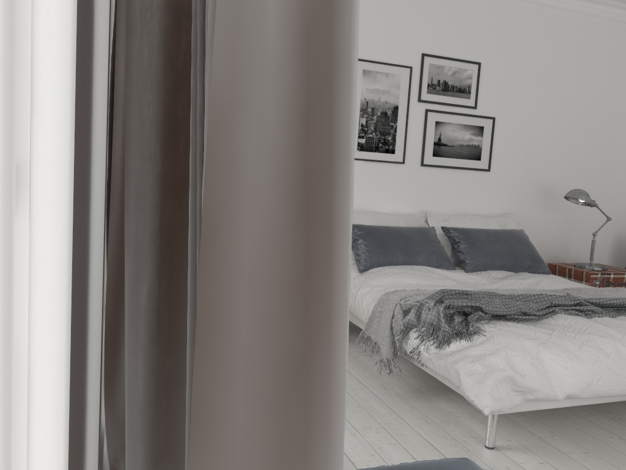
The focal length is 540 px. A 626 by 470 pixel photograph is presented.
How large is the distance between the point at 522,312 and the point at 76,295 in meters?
2.82

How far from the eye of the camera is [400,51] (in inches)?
178

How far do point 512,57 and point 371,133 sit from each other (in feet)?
5.13

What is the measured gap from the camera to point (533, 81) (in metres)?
5.00

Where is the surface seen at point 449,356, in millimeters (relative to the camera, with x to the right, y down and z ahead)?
(636, 565, 2524)

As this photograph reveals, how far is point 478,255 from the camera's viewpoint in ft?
13.8

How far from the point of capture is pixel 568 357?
247cm

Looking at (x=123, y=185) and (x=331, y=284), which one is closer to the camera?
(x=331, y=284)

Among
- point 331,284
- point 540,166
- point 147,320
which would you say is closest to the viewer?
point 331,284

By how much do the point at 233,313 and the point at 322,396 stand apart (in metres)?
0.08

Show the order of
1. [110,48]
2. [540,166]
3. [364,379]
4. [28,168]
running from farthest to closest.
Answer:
[540,166]
[364,379]
[110,48]
[28,168]

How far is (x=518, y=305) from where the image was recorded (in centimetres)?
287

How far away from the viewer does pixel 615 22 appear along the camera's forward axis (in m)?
5.24

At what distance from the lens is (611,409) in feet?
10.1

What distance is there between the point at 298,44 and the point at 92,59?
44cm

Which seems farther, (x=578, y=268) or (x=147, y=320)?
(x=578, y=268)

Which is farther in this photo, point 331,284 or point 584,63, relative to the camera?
point 584,63

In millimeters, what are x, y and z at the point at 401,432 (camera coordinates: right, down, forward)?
(431, 955, 2625)

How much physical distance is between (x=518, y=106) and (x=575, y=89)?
69cm

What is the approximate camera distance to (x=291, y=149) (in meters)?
0.29

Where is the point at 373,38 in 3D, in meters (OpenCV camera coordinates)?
(0.49, -1.60, 4.42)

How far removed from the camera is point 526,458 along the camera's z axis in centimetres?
245

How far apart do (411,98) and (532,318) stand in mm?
2352
